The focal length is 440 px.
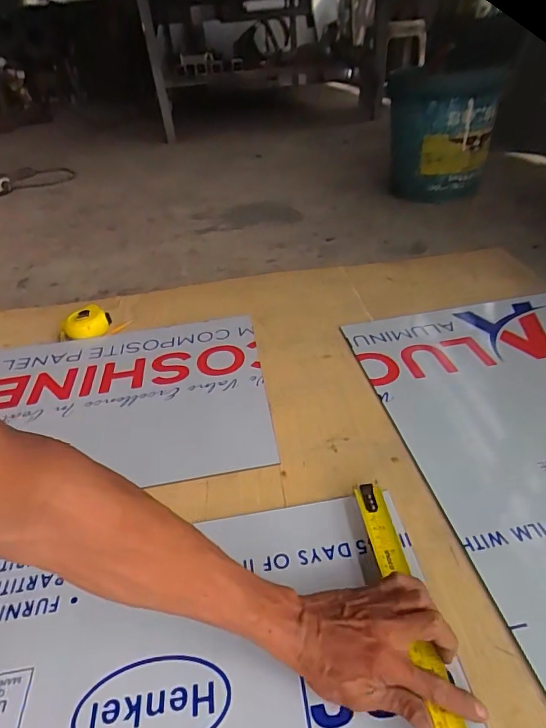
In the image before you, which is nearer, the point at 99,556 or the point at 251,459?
the point at 99,556

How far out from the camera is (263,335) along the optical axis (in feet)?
2.526

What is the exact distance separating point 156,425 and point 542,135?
164.3cm

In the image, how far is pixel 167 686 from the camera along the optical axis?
1.207 feet

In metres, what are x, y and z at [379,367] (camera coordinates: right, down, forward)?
(0.161, 0.005, 0.665)

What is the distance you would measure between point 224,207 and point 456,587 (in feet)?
3.980

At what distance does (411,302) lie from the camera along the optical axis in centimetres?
79.0

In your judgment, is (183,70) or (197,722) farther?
(183,70)

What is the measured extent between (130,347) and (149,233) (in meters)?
0.652

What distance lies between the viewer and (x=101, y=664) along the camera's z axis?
383mm

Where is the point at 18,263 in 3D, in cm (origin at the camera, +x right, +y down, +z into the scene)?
(-69.6, -27.5, 120.7)

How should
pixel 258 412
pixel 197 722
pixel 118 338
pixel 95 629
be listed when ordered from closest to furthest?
pixel 197 722 → pixel 95 629 → pixel 258 412 → pixel 118 338

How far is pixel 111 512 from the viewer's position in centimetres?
25.6

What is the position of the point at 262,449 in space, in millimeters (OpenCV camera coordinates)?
(-13, 109, 561)

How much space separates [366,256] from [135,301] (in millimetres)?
534

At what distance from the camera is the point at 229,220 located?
1.287m

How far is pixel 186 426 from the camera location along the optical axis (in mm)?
610

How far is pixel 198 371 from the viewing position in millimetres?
702

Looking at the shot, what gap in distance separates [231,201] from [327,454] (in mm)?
1082

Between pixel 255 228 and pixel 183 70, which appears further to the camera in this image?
pixel 183 70

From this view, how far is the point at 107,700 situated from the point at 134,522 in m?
0.210

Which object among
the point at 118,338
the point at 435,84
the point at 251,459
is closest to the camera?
the point at 251,459

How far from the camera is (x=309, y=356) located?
715 mm
